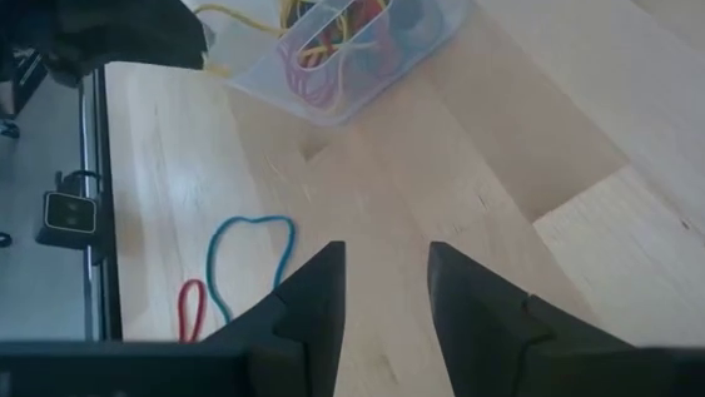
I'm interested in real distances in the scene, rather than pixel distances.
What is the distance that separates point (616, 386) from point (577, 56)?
0.19 meters

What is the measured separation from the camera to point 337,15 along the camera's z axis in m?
0.19

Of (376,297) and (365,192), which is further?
(365,192)

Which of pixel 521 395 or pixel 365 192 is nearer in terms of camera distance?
pixel 521 395

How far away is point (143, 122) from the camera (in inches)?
17.04

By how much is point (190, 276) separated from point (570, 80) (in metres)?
0.28

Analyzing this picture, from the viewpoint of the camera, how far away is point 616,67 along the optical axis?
0.18 meters

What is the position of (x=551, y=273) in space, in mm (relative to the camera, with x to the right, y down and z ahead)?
(86, 32, 174)

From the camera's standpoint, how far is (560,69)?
195 millimetres

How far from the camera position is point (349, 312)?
225 mm

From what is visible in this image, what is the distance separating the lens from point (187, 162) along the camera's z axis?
0.36 metres

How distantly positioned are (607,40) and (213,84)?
0.31 meters

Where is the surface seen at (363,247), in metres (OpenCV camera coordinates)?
(0.006, 0.028, 0.231)

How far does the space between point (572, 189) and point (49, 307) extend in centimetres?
278.6

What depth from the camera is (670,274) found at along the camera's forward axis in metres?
0.15

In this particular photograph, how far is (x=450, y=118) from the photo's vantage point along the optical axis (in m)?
0.22

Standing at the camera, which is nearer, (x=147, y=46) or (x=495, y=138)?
(x=495, y=138)
